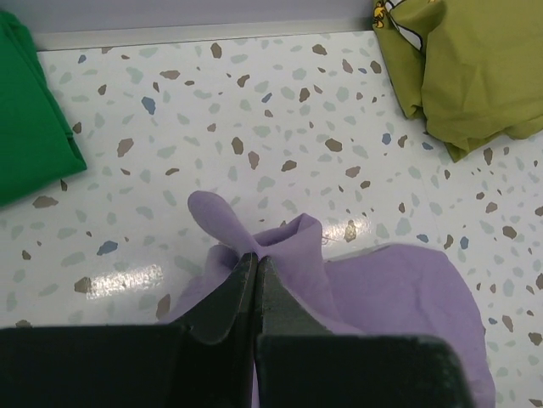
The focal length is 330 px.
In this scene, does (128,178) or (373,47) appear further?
(373,47)

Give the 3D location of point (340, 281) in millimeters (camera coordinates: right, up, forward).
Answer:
(66, -78, 345)

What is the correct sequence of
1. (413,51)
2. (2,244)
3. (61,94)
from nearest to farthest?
(2,244), (61,94), (413,51)

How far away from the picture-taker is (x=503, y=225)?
415mm

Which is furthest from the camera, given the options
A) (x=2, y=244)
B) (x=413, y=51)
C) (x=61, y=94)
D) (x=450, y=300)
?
(x=413, y=51)

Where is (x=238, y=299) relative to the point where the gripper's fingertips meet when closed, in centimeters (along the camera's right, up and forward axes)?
(-0.2, -0.1, -5.6)

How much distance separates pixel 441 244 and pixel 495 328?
114mm

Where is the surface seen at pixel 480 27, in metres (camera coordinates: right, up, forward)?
(0.214, 0.188, 0.343)

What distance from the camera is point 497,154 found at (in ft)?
1.44

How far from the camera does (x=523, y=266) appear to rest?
408 mm

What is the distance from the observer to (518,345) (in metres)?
0.38

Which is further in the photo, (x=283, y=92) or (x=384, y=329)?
(x=283, y=92)

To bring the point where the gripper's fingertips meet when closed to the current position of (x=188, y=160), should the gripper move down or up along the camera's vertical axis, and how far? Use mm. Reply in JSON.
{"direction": "up", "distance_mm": 73}

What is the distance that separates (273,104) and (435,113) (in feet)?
0.61

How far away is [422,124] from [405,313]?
23.5cm

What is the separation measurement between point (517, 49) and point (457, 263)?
24.1 cm

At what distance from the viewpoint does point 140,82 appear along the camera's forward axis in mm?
354

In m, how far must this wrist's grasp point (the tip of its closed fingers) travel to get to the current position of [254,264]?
0.02

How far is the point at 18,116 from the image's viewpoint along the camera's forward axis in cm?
28.8

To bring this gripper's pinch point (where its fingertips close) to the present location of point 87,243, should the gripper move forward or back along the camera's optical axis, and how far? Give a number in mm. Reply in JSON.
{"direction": "forward", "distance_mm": 161}

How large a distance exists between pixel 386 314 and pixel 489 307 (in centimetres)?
14.2

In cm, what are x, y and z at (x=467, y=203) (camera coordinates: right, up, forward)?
(23.9, 0.4, 41.1)

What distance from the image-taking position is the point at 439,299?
1.191 feet

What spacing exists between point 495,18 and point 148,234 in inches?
16.69

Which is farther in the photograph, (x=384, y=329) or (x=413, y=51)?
(x=413, y=51)

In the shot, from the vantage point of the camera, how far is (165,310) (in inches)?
12.26

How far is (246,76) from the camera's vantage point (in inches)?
15.06
